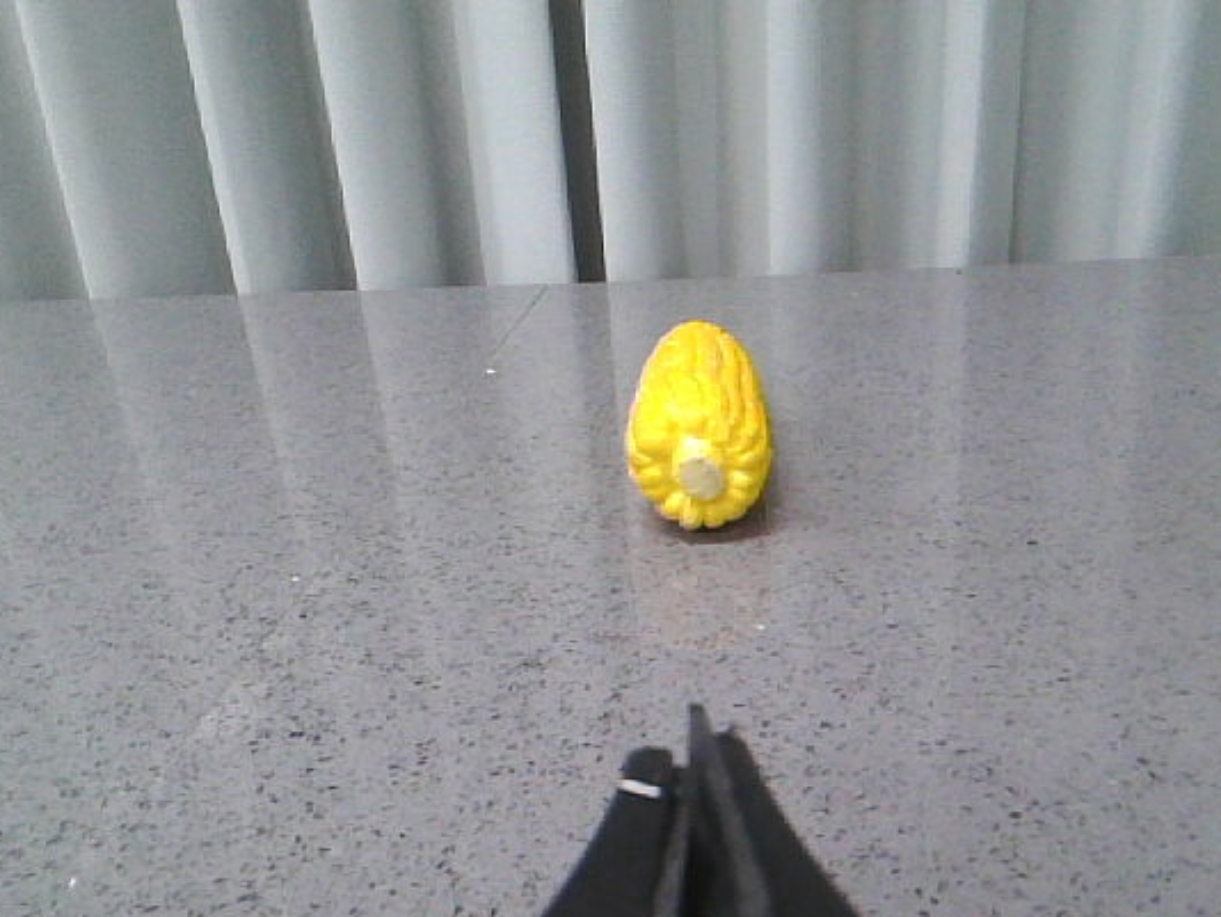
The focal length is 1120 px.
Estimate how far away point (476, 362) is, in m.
0.600
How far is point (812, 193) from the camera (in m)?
0.718
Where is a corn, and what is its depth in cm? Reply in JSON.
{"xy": [696, 417], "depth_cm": 37.0}
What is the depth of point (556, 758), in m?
0.277
